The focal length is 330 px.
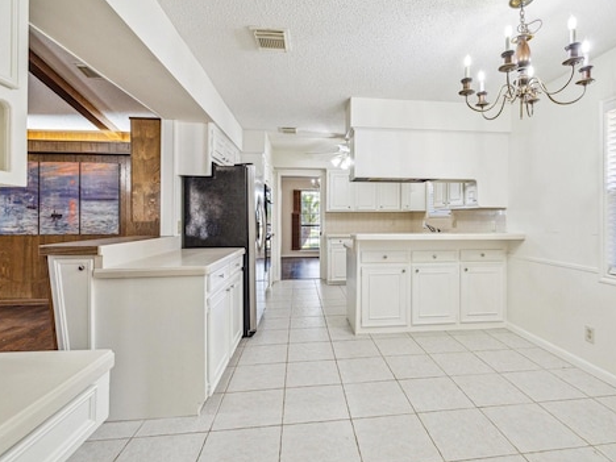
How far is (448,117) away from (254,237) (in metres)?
2.38

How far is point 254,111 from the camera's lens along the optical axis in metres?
3.82

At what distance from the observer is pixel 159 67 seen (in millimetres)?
1997

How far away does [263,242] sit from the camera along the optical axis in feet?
12.8

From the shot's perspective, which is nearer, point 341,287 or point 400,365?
point 400,365

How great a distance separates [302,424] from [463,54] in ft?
8.93

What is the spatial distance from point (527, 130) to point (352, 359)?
2.74 m

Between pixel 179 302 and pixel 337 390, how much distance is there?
121 cm

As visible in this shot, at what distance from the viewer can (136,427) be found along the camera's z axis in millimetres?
2097

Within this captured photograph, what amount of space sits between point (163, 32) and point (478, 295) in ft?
11.6

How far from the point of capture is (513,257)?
129 inches

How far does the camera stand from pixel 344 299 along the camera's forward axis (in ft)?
15.8

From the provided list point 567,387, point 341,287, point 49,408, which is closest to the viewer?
point 49,408

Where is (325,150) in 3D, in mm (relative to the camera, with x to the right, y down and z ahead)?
(341, -1425, 5745)

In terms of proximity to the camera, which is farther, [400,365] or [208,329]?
[400,365]

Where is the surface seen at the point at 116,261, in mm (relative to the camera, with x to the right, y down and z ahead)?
(-1188, 180, 2240)

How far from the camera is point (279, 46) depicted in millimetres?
2284

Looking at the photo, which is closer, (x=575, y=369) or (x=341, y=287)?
(x=575, y=369)

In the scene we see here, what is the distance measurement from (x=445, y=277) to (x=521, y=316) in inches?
32.0

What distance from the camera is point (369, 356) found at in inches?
113

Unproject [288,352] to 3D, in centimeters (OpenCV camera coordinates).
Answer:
(-15, 105, 302)

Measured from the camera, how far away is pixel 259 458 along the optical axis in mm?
1765

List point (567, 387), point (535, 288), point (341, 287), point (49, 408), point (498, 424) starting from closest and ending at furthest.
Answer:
point (49, 408)
point (498, 424)
point (567, 387)
point (535, 288)
point (341, 287)
